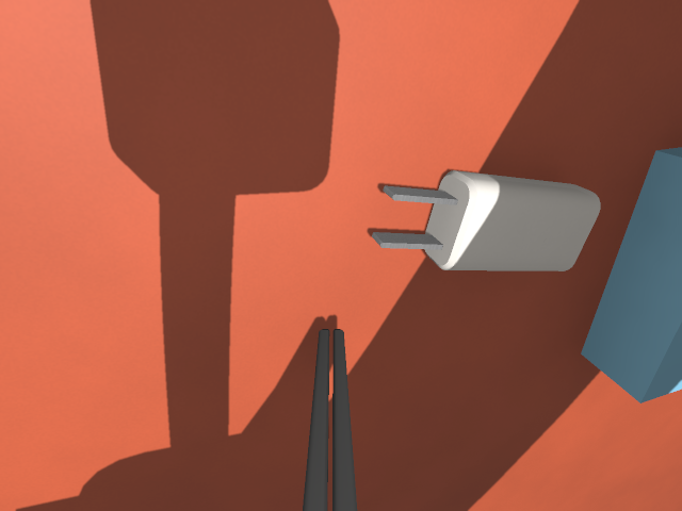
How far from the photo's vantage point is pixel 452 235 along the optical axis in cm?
10.7

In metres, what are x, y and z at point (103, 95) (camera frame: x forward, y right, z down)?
(0.079, -0.046, -0.031)

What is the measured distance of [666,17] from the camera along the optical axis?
4.40 inches

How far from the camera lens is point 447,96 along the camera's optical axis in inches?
4.02

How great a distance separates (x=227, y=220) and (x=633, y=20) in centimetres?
11.8

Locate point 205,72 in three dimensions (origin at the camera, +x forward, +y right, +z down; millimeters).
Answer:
(83, -27, -37)

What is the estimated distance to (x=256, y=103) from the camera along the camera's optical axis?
8.9 cm

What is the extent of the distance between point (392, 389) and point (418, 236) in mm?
65

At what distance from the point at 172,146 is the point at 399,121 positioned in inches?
2.08

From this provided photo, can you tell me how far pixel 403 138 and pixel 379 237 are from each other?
26 mm

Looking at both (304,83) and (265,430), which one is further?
(265,430)

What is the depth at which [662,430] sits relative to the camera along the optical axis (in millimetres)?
247

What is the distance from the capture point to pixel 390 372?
0.144 metres

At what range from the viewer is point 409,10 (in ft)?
0.295

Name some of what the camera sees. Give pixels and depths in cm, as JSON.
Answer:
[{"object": "plug", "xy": [499, 223], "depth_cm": 10.6}]

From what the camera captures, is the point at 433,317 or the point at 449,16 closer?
the point at 449,16

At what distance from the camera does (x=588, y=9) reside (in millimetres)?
103
